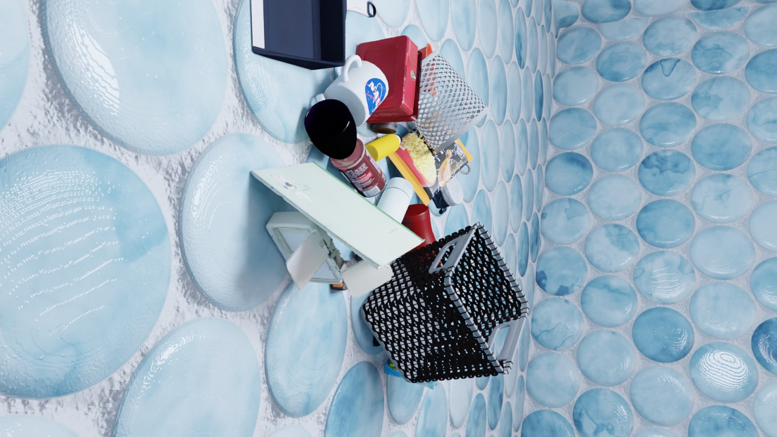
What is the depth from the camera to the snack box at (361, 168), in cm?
110.3
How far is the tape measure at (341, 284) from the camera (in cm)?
109.6
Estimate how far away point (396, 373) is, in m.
1.282
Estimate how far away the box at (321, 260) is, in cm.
87.4
